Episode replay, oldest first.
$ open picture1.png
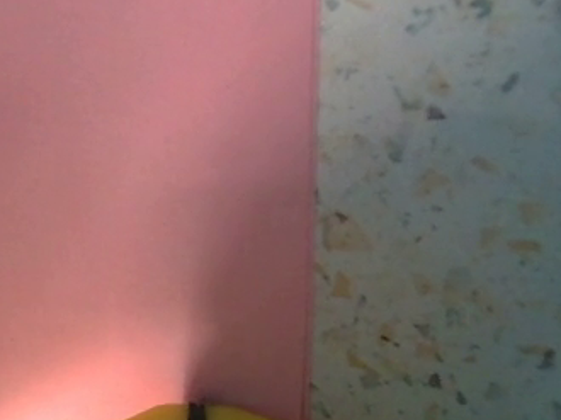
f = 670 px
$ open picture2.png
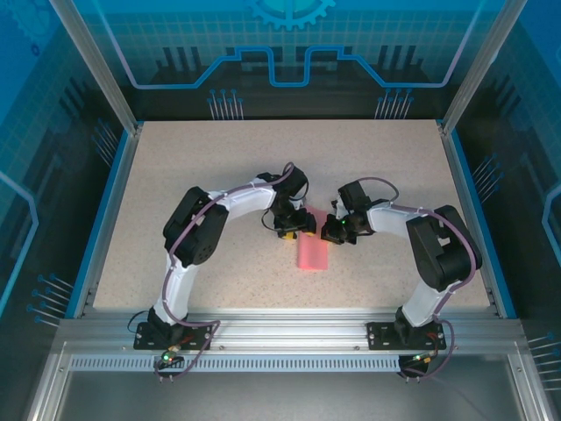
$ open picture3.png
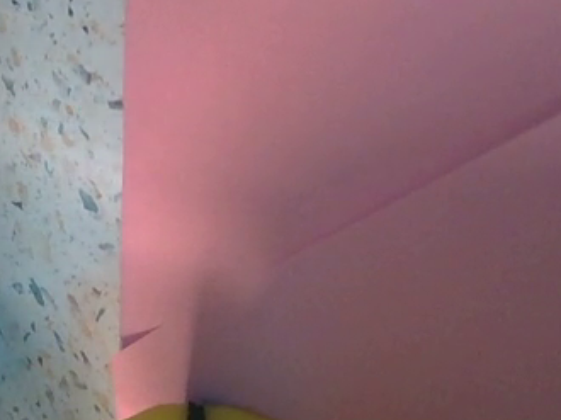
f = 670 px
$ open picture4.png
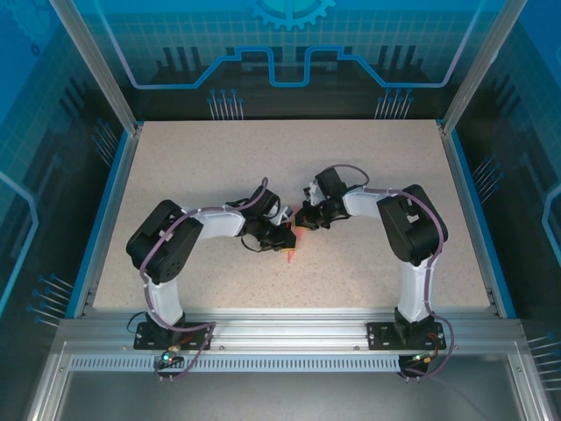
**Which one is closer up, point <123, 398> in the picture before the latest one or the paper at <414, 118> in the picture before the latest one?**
the paper at <414, 118> in the picture before the latest one

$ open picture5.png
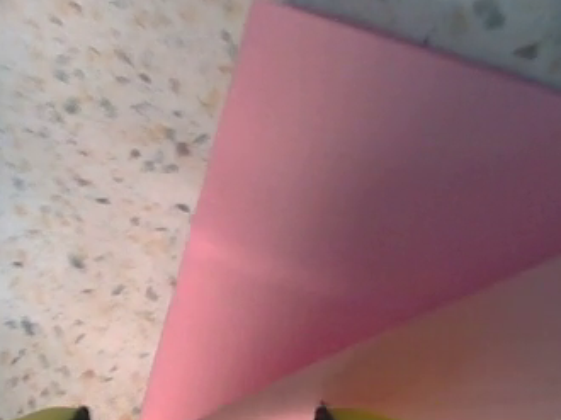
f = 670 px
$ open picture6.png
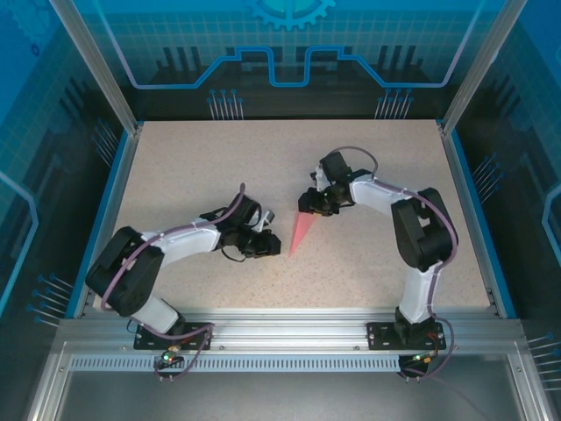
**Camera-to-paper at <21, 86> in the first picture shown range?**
7.9 centimetres

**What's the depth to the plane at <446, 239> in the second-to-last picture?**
10.5 centimetres

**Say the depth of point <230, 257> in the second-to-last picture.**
12.5 centimetres

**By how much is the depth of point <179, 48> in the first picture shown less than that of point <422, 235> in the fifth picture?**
3.5 centimetres

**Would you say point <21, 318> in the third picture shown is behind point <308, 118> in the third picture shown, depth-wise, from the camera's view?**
yes

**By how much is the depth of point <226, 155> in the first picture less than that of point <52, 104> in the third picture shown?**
2.1 centimetres

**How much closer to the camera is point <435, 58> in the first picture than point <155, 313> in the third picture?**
2.8 centimetres

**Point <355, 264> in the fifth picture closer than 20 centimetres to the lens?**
yes

